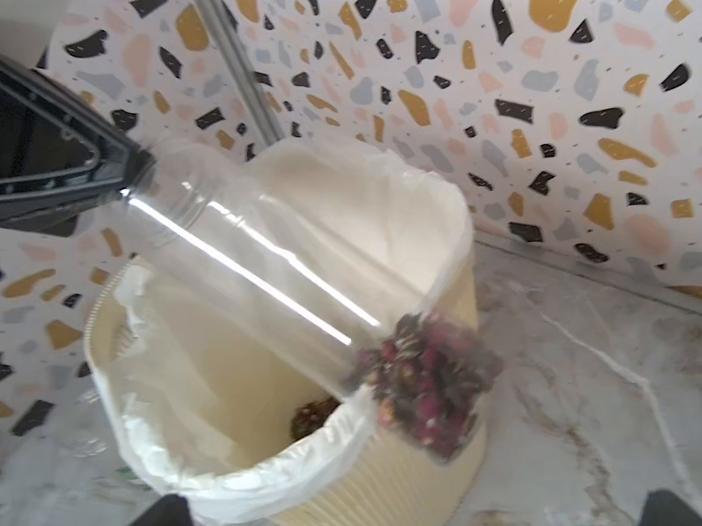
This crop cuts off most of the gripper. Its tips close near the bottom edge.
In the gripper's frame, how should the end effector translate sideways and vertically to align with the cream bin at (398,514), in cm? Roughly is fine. Go 2 centimetres to the left and 25 centimetres down.
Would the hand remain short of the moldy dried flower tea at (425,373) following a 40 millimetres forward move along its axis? Yep.
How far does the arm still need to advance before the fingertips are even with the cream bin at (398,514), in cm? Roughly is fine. The cream bin at (398,514) is 18 centimetres ahead.
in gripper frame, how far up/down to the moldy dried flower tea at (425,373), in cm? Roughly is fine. Move the gripper 3 centimetres down.
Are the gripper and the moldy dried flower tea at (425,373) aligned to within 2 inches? Yep.
